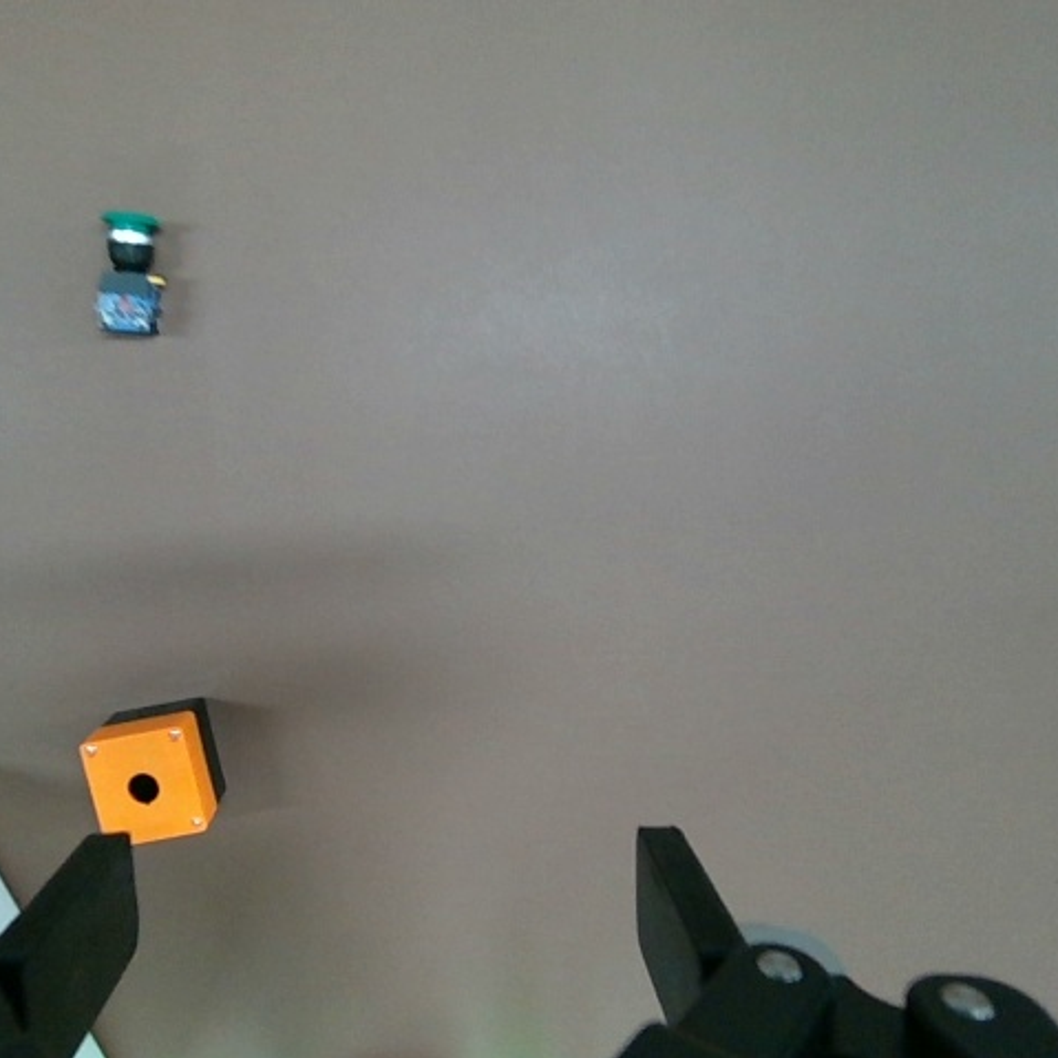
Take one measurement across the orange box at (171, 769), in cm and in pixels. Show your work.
Physical size ≈ 8.7 cm
Opposite edges: (91, 789), (217, 759)
Apparent size = √((217 - 91)² + (789 - 759)²) = 130 px
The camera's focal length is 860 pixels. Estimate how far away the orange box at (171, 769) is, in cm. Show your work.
Distance from the camera = focal length · physical size / apparent size = 860 · 8.7 / 130 = 57.6 cm
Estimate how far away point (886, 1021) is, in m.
0.101
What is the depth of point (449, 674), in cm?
63.9
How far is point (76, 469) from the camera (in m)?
0.611
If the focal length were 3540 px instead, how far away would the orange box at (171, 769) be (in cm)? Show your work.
Distance from the camera = focal length · physical size / apparent size = 3540 · 8.7 / 130 = 236.9 cm
